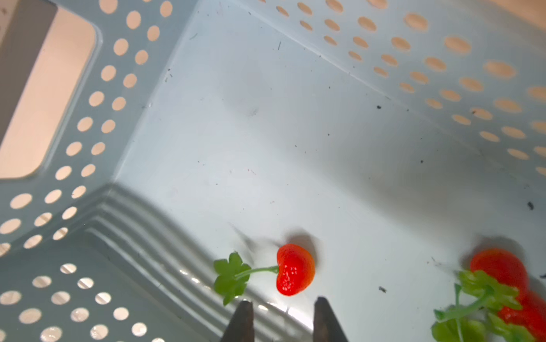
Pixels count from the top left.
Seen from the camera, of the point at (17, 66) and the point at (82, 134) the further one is the point at (82, 134).
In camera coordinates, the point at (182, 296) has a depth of seven inches.
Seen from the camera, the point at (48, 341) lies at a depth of five inches.
